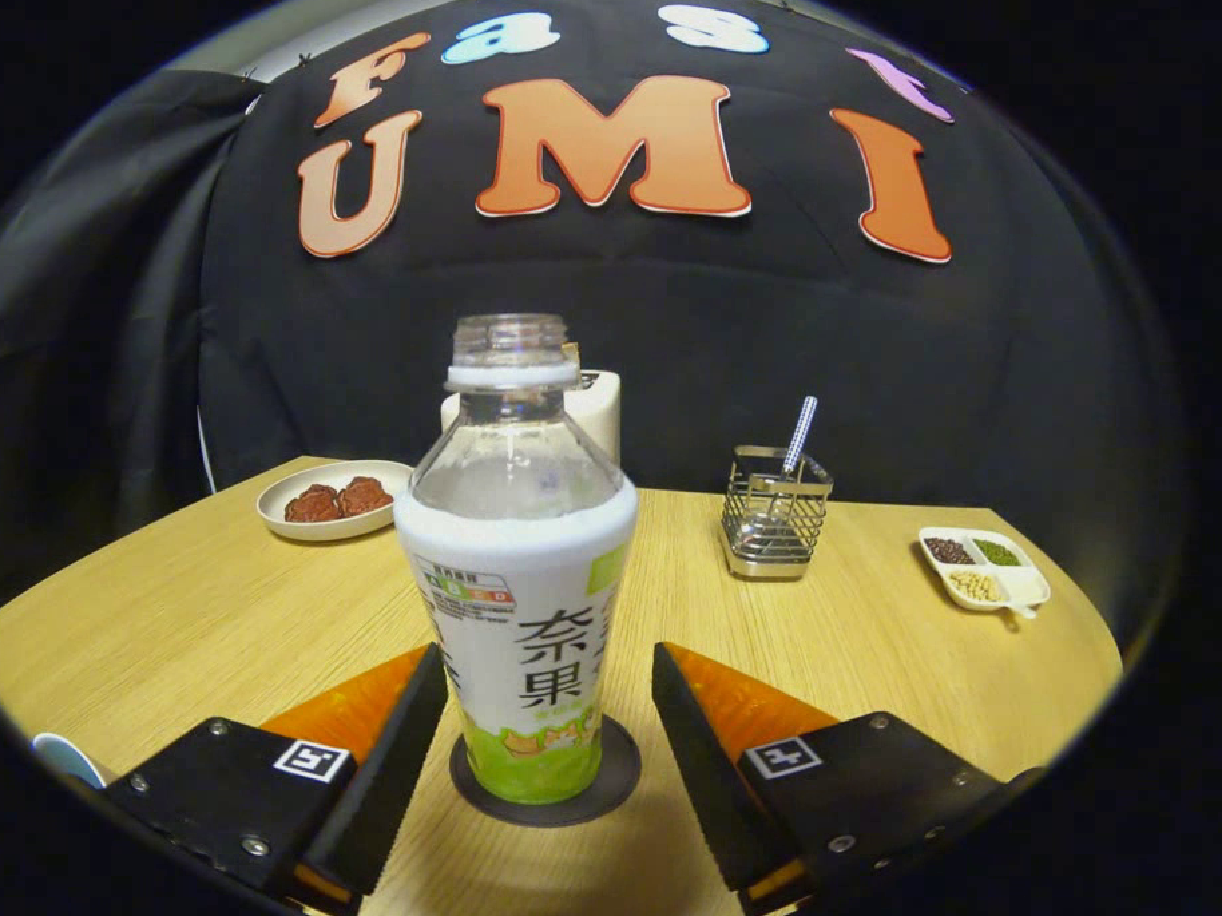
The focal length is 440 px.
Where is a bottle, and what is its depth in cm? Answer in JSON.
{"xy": [518, 507], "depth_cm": 8.4}
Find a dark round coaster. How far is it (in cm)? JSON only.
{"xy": [613, 777], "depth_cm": 14.5}
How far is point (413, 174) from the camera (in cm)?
46.8
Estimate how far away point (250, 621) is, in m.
0.27
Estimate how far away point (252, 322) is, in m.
0.67
